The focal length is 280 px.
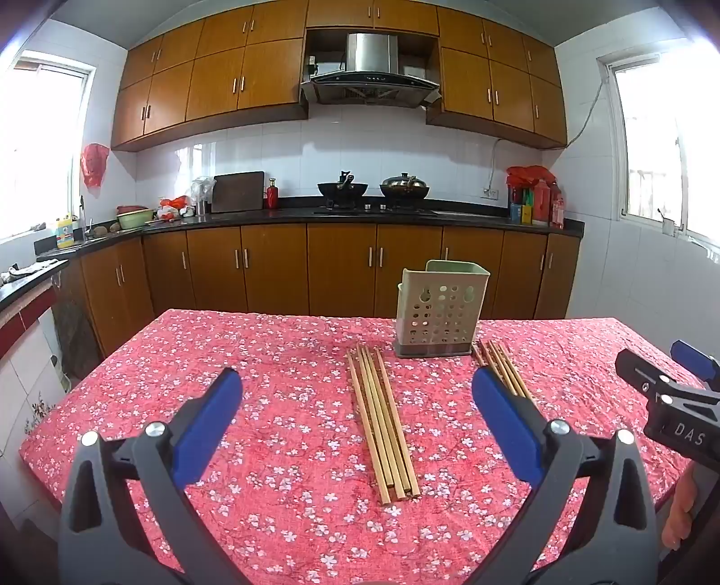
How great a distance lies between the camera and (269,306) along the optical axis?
62.48 inches

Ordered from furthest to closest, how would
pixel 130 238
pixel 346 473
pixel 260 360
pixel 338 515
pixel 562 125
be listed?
1. pixel 562 125
2. pixel 130 238
3. pixel 260 360
4. pixel 346 473
5. pixel 338 515

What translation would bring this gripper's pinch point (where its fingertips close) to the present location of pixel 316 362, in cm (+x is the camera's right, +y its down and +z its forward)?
(-6.4, 6.9, 27.8)

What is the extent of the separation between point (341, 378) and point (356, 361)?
0.049m

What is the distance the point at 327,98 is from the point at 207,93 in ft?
2.763

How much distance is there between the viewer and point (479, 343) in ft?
1.509

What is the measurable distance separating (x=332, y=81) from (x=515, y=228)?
144.0cm

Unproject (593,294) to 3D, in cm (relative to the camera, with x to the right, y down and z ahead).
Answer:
(166.3, 0.5, 143.3)

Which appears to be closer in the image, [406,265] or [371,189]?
[406,265]

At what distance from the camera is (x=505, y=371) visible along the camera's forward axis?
1.217ft

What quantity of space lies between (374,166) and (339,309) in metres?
1.079

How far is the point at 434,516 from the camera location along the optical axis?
17.4 cm

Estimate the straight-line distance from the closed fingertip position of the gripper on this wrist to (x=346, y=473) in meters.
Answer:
0.165

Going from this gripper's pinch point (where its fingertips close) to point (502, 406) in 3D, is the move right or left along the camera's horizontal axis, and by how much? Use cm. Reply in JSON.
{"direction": "right", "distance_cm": 5.1}

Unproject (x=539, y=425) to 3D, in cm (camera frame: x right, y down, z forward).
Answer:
(5.7, 4.2, 6.7)

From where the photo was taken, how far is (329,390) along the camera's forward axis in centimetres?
34.5

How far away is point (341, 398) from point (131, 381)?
32.5cm

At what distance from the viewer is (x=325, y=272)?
1535 mm

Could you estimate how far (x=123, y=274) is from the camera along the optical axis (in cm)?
120.8

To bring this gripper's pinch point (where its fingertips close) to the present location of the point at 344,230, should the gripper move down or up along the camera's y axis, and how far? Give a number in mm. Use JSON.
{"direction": "up", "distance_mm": 377}

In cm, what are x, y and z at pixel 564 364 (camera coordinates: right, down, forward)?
(36.7, 12.7, 38.2)

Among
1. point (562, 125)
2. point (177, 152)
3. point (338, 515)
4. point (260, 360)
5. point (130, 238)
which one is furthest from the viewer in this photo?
point (177, 152)

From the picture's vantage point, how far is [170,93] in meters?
1.217

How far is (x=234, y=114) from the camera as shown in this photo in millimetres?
1395

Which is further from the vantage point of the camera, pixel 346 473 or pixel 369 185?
pixel 369 185

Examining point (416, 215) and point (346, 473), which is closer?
point (346, 473)

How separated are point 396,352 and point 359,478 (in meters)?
0.240
